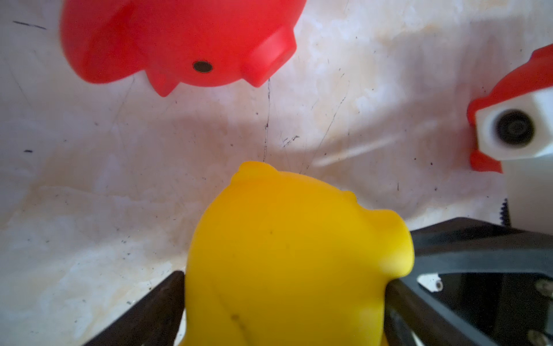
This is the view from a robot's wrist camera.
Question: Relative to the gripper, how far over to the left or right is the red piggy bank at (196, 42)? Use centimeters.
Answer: Approximately 2.9 cm left.

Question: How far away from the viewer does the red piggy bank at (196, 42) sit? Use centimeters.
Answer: Maybe 6.9 cm.

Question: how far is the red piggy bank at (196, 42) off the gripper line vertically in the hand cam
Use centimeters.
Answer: Just 9.5 cm up.

